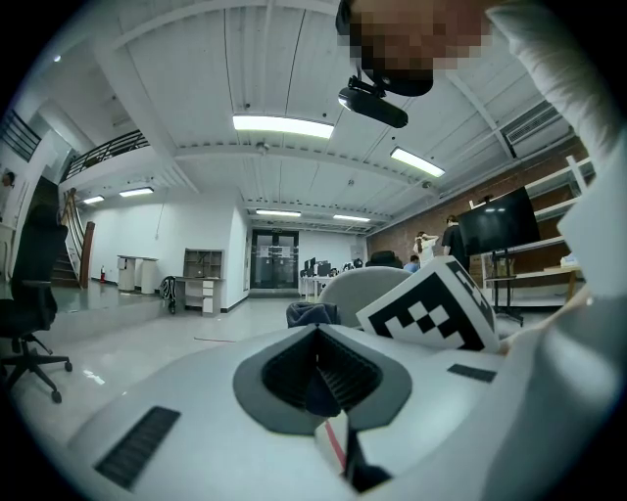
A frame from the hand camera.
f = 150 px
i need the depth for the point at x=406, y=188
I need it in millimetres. About 3203 millimetres.
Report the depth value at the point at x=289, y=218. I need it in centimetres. About 454.3 centimetres.
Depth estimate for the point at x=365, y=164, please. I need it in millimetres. About 2490 millimetres.
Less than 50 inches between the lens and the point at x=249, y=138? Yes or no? No.
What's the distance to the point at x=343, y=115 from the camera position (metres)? About 1.576 metres.
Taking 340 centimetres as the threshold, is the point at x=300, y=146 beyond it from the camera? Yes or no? No.
